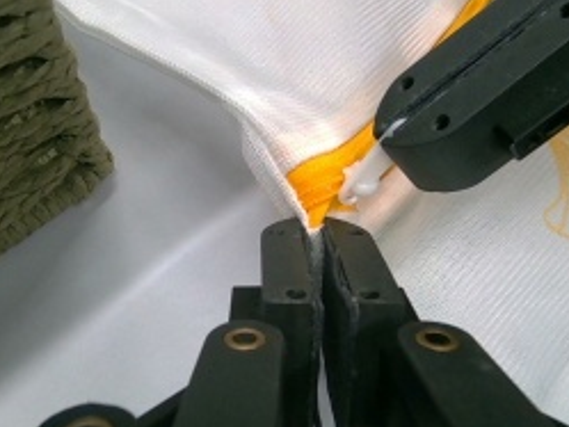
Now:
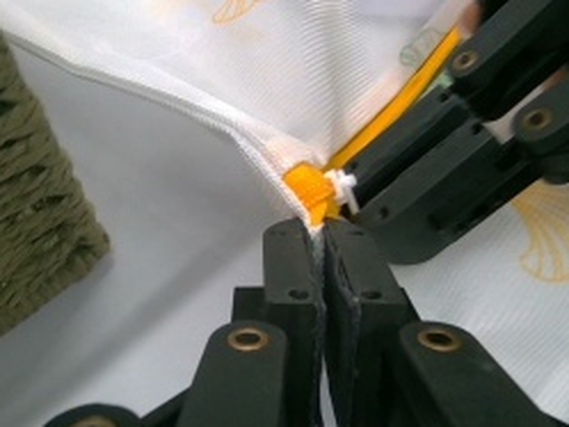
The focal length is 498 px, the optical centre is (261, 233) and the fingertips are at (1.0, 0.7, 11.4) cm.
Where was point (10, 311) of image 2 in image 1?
[0, 234]
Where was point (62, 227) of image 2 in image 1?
[62, 138]
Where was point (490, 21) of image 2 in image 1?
out of view
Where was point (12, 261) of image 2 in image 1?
[4, 175]
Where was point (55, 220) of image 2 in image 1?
[55, 128]
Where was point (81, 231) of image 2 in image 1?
[83, 145]
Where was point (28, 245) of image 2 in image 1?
[22, 158]
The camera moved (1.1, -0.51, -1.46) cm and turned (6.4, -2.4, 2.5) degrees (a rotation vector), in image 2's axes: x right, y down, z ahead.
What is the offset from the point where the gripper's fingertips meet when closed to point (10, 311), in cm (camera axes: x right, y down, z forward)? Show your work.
Same point in image 1: (0, 234)
Lens distortion: small
Without the rotation = (0, 234) rotated by (-6.4, 2.4, -2.5) degrees = (26, 300)
Shift in x = 26 - 10 = 16 px
Pixels from centre = 26 - 261 = -235 px
Depth = (focal length * move right - pixels from centre * move ahead) / shift = (498 * 1.1 - (-235) * (-1.46)) / 16 = (547.8 - 343.1) / 16 = 204.7 / 16 = 12.8 cm
Right of the camera = (x - centre x) * depth / focal length = (10 - 261) * 12.8 / 498 = -6.5 cm
Down from the camera = (y - centre y) * depth / focal length = (311 - 233) * 12.8 / 498 = 2.0 cm
Offset = (right, down, depth) - fingertips = (-6.5, 2.0, 12.8) - (1.0, 0.7, 11.4) = (-7.5, 1.3, 1.4) cm
Between the fingers? no
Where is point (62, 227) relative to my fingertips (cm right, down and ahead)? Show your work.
Same point in image 1: (62, 138)
Lens distortion: small
Without the rotation = (62, 138) rotated by (-6.4, 2.4, -2.5) degrees = (86, 204)
Shift in x = 86 - 62 = 24 px
Pixels from centre = 86 - 261 = -175 px
Depth = (focal length * move right - pixels from centre * move ahead) / shift = (498 * 1.1 - (-175) * (-1.46)) / 24 = (547.8 - 255.5) / 24 = 292.3 / 24 = 12.2 cm
Right of the camera = (x - centre x) * depth / focal length = (62 - 261) * 12.2 / 498 = -4.9 cm
Down from the camera = (y - centre y) * depth / focal length = (227 - 233) * 12.2 / 498 = -0.1 cm
Offset = (right, down, depth) - fingertips = (-4.9, -0.1, 12.2) - (1.0, 0.7, 11.4) = (-5.9, -0.8, 0.8) cm
Between the fingers? no
